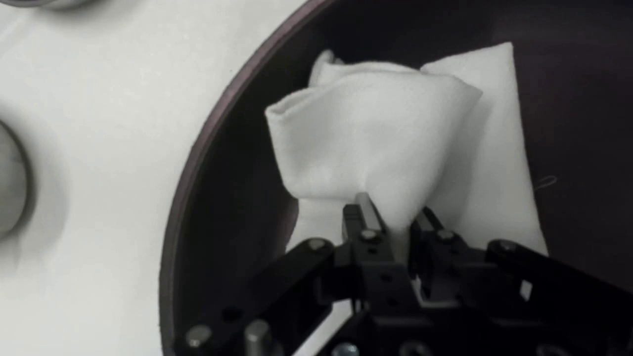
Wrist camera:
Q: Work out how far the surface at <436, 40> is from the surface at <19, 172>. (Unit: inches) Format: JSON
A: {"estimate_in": 10.1}
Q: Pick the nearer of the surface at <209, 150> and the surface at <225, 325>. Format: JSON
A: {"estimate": "surface at <225, 325>"}
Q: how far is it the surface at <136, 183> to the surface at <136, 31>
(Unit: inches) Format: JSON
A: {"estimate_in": 3.6}
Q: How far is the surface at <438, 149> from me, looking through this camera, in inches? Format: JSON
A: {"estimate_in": 5.6}
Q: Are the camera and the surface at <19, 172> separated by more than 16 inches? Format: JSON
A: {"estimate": false}
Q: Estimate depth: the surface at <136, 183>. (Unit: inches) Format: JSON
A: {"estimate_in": 8.8}
